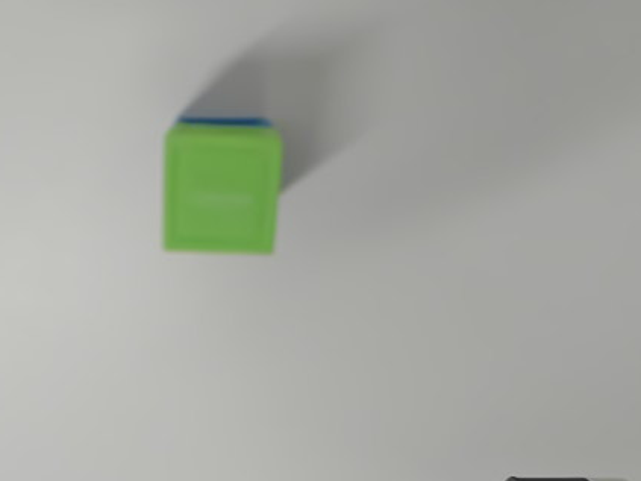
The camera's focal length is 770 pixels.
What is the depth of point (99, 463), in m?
0.512
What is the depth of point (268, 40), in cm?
43.5
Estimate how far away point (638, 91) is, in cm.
44.0
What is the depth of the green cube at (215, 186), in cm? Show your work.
True span ≈ 5.3 cm
Edge pixels: (166, 185), (280, 189)
Span in pixels = √((280 - 166)² + (189 - 185)²) = 114 px
Distance from the camera = focal length · true span / span in pixels = 770 · 5.3 / 114 = 35.8 cm
